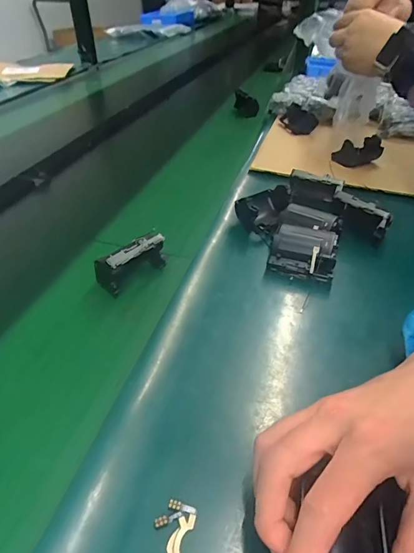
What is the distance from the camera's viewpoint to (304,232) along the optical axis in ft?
1.31

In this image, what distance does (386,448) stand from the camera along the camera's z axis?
0.608ft

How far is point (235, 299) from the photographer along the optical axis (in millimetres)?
376

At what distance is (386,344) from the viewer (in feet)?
1.14

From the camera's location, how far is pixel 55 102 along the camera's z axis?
3.679 feet

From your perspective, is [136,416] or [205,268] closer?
[136,416]

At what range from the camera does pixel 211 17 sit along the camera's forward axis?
205.6 cm

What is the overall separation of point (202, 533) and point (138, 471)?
5.4 centimetres

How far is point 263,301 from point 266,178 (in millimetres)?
256

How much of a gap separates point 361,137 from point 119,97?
91.1cm

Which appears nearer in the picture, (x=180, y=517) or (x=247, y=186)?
(x=180, y=517)

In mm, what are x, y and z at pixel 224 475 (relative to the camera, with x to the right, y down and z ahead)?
(11, 131, 250)

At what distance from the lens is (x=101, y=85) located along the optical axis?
125.4cm

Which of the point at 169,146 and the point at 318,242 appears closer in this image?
the point at 318,242

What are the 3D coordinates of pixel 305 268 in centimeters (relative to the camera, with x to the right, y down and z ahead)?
(10.3, -0.8, 39.7)

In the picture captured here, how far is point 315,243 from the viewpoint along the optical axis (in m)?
0.39

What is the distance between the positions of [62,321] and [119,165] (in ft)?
3.78

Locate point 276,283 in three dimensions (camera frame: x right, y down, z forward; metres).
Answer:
(0.074, 0.007, 0.403)

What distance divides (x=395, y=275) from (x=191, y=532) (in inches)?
13.51

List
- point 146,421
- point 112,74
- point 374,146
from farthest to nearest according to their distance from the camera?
1. point 112,74
2. point 374,146
3. point 146,421

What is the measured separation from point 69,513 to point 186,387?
0.11 m

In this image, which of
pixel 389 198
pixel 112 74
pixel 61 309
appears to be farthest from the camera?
pixel 112 74

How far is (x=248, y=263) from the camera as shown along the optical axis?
429mm
